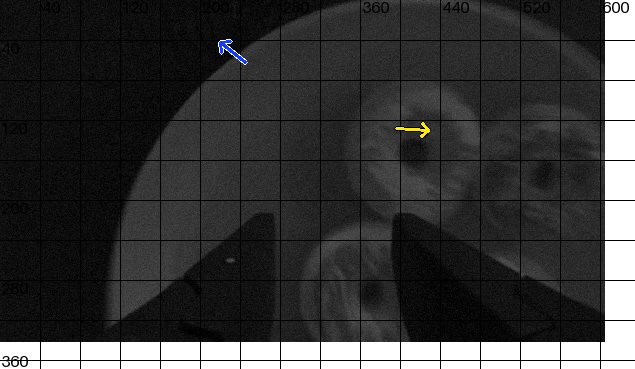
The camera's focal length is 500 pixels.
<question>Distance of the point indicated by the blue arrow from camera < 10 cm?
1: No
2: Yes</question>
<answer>1</answer>
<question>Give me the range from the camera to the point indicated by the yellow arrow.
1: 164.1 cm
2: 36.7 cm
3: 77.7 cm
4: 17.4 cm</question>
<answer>4</answer>
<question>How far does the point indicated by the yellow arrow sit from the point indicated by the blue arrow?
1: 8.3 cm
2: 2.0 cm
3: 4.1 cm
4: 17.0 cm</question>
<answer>1</answer>
